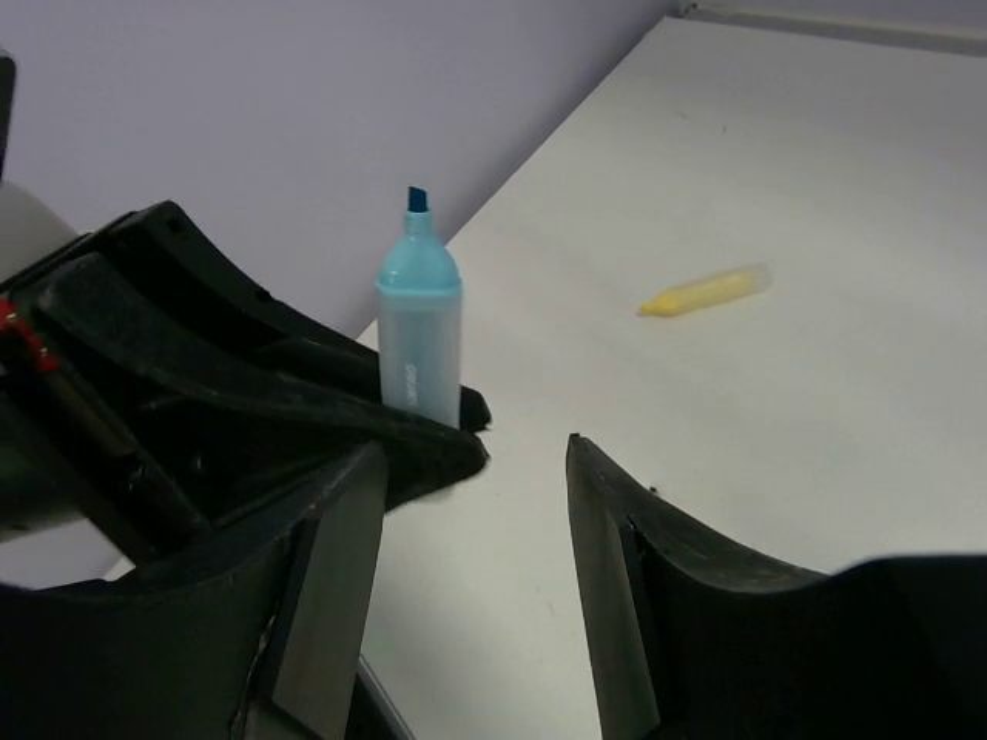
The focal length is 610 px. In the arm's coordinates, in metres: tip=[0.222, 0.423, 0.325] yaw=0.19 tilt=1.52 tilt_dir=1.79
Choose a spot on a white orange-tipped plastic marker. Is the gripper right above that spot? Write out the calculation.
White orange-tipped plastic marker: pixel (717, 289)
Spot straight below the gripper: (693, 672)
Error right in the image ≈ 0.075 m
Error up in the image ≈ 0.266 m
Image right, in the arm's axes = (cos(yaw), sin(yaw)) = (cos(0.19), sin(0.19)) = (0.982, 0.189)
Image up, in the arm's axes = (-sin(yaw), cos(yaw)) = (-0.189, 0.982)
Move = error right × image right + error up × image up = 0.075 × (0.982, 0.189) + 0.266 × (-0.189, 0.982) = (0.023, 0.275) m
Goal = tip + move = (0.222, 0.423) + (0.023, 0.275) = (0.245, 0.698) m
Distance to move = √(0.023² + 0.275²) = 0.276 m
Lined up (within 0.02 m)? 0.276 ≥ 0.02, so no
